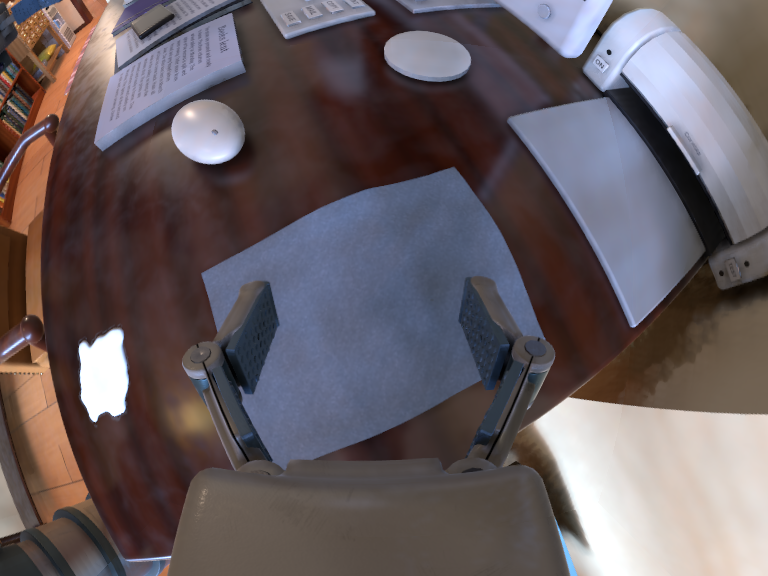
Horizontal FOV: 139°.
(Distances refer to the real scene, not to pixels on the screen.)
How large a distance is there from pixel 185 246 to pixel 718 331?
521 millimetres

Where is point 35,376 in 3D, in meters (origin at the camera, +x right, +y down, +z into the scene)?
(-1.770, 0.450, 0.853)

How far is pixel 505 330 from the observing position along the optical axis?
104mm

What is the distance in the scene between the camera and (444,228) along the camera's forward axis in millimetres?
228

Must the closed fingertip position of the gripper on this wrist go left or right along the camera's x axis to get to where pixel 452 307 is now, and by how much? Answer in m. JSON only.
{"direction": "right", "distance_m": 0.054}

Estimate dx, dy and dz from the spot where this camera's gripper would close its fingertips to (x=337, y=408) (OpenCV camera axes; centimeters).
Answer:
(-2.4, 7.1, 6.2)

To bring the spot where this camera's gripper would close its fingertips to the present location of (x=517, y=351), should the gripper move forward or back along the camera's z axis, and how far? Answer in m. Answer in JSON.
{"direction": "back", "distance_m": 0.042}

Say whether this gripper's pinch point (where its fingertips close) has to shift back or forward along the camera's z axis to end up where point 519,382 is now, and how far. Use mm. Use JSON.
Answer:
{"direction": "back", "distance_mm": 51}

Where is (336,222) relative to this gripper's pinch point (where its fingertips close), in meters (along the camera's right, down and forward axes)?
(-0.028, -0.056, 0.091)

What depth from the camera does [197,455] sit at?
186mm

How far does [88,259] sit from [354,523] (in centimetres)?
34.4

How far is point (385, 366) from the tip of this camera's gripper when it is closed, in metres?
0.082

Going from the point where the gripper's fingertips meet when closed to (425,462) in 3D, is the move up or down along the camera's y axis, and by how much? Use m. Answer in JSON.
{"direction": "down", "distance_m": 0.027}

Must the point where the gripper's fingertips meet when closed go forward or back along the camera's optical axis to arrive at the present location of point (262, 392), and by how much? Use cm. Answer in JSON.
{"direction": "forward", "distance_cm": 6.3}

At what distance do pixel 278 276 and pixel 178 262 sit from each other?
9.2cm

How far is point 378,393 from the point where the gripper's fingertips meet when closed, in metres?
0.089

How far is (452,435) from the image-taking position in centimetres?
19.6

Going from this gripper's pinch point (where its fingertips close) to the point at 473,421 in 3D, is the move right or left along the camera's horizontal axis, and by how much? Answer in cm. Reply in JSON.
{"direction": "right", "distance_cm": 6.8}

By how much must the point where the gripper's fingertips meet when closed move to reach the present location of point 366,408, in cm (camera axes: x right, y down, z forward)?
(-0.4, 7.1, 6.2)

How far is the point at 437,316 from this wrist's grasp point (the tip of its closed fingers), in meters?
0.089
